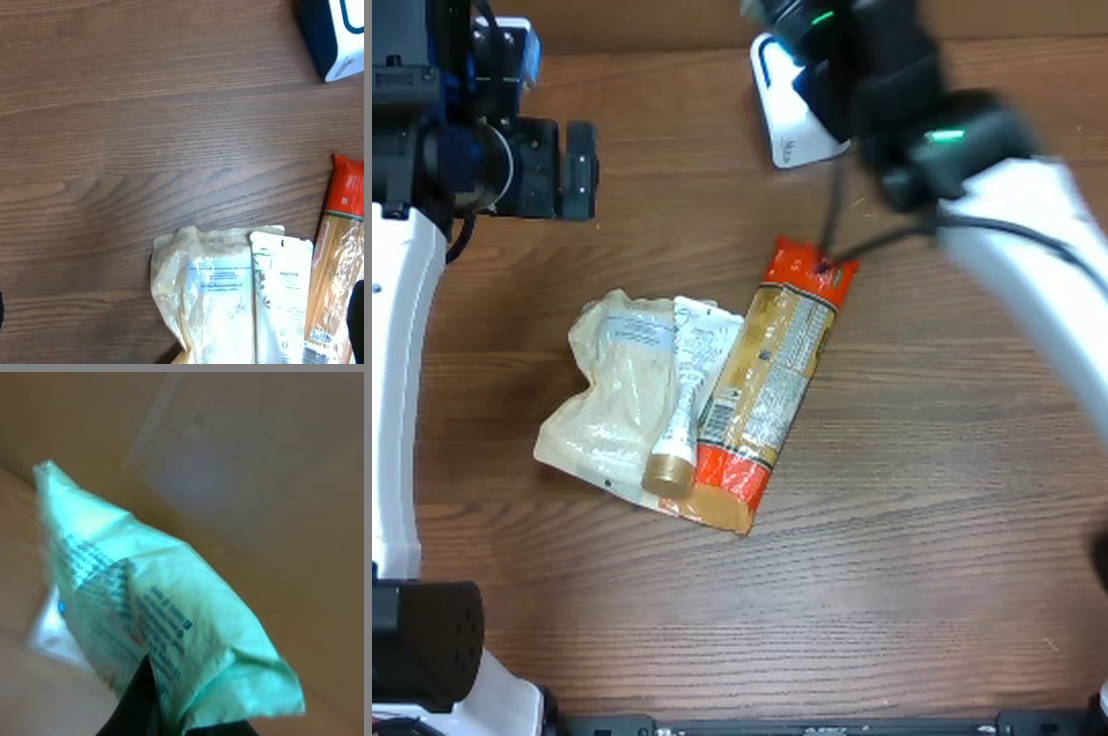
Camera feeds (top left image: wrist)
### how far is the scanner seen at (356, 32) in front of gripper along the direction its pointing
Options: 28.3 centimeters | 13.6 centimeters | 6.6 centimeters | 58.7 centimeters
28.3 centimeters

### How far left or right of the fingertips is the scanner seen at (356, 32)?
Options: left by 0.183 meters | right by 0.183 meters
right by 0.183 meters

